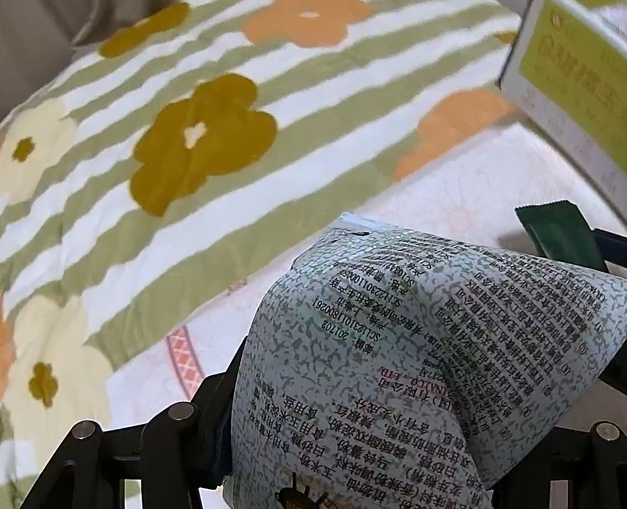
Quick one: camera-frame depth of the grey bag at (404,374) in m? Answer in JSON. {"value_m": 0.067}
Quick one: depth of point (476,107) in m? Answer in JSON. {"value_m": 0.532}
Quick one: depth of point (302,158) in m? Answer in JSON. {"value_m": 0.531}
